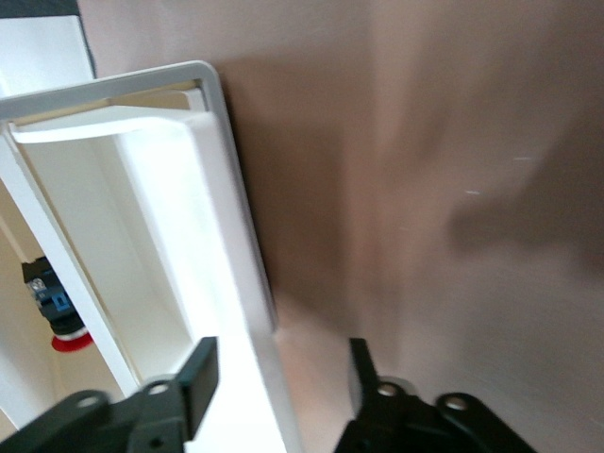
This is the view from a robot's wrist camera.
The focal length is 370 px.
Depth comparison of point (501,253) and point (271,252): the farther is point (271,252).
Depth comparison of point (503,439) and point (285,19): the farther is point (285,19).
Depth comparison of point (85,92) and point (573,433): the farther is point (85,92).
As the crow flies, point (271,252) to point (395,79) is 0.211 m.
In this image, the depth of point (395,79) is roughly 0.168 m.
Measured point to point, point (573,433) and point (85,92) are 0.326 m apart.
